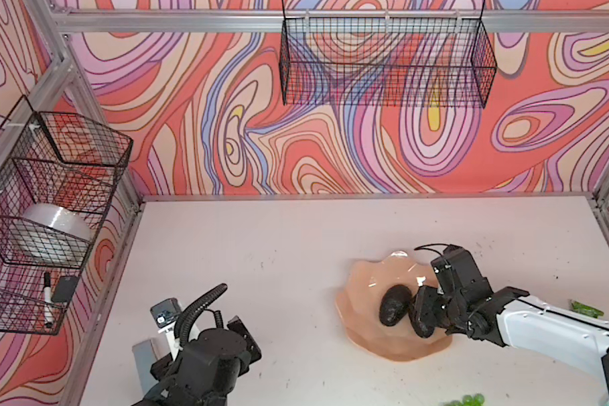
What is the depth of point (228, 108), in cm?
108.8
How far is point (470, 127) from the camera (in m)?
1.14
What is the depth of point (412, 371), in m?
0.94
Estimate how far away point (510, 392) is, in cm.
91.8
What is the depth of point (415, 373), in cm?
93.5
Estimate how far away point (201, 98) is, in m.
1.07
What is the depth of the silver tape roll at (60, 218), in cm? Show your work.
Opposite edges: (26, 206), (95, 231)
Actual span ~ 10.7 cm
Span in the image = sqrt((95 - 26)**2 + (231 - 206)**2) = 73 px
Focal length ~ 490 px
Depth = focal length * actual span / span in the image = 490 * 10.7 / 73 = 71.8 cm
